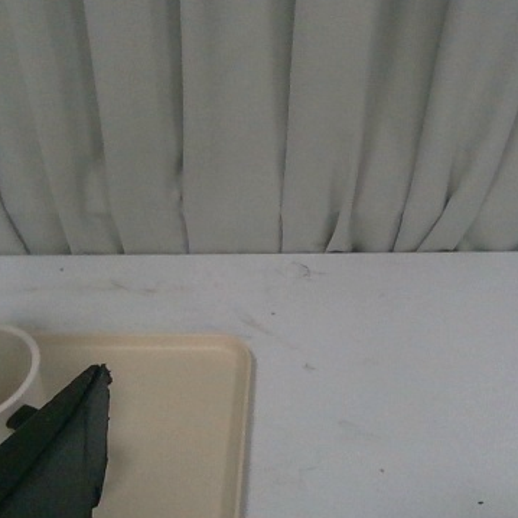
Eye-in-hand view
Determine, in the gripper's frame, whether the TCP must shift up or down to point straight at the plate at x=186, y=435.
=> down
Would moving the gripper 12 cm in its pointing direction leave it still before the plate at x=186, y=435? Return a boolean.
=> true
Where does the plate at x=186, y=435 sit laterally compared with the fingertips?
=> 7.2 cm to the left
